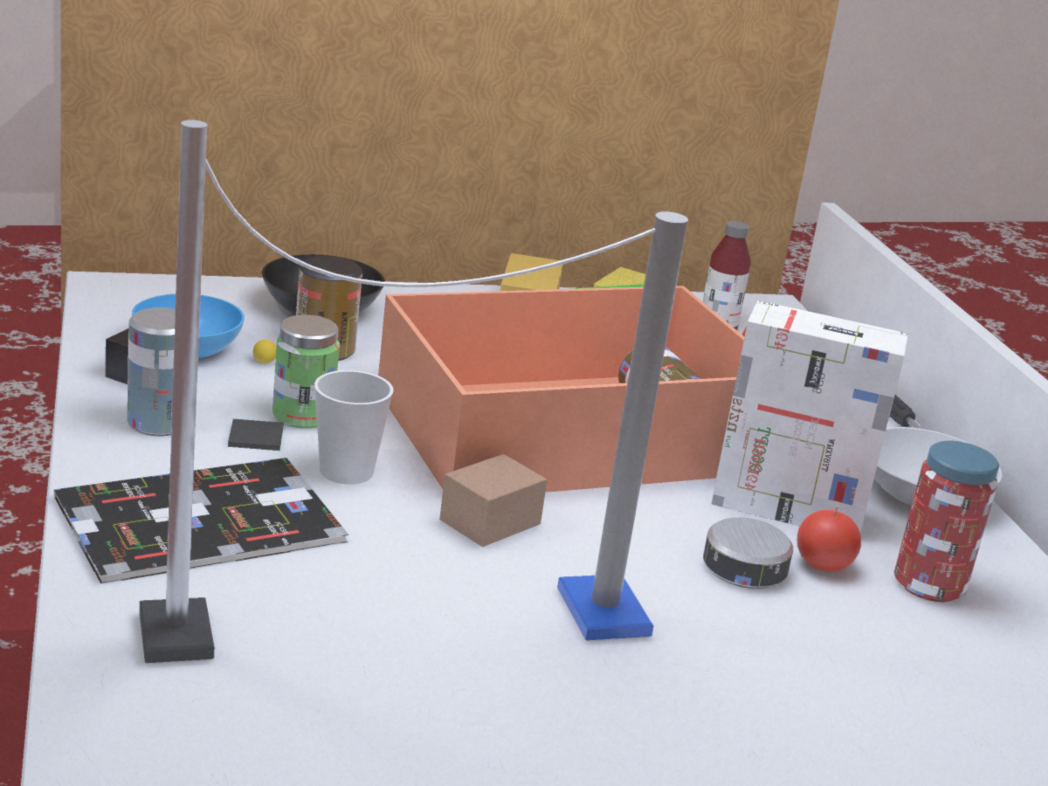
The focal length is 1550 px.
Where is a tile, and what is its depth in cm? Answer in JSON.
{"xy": [256, 434], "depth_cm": 164.9}
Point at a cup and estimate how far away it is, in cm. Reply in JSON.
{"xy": [350, 424], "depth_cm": 155.0}
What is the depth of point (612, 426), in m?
1.621
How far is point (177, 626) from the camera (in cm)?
129.9
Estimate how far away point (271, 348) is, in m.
1.813
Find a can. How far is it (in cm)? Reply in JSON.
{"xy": [332, 297], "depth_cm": 181.4}
